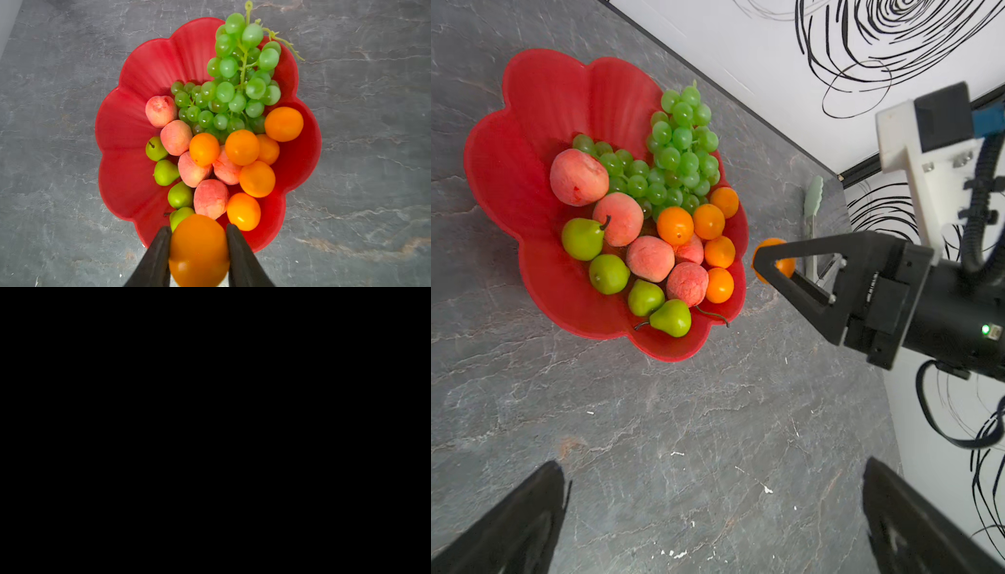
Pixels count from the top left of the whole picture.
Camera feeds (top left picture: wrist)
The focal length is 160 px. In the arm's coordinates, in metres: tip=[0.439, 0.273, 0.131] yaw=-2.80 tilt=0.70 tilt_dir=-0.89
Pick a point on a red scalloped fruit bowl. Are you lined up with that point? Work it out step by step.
Red scalloped fruit bowl: pixel (143, 70)
Where the gripper would land if lowered straight down: (199, 233)
Offset right in the picture: about -0.101 m
Offset up in the picture: about 0.162 m
Picture right, in the arm's axes = (cos(yaw), sin(yaw)) = (cos(-2.80), sin(-2.80)) = (-0.942, -0.335)
Picture up, in the arm's axes = (-sin(yaw), cos(yaw)) = (0.335, -0.942)
Move = offset right * picture right + offset up * picture up = -0.101 * (-0.942, -0.335) + 0.162 * (0.335, -0.942) = (0.149, -0.119) m
Goal = tip + move = (0.439, 0.273) + (0.149, -0.119) = (0.588, 0.154) m
Length of the move = sqrt(0.149^2 + (-0.119)^2) = 0.191 m
Lined up (within 0.02 m)? 0.191 >= 0.02, so no
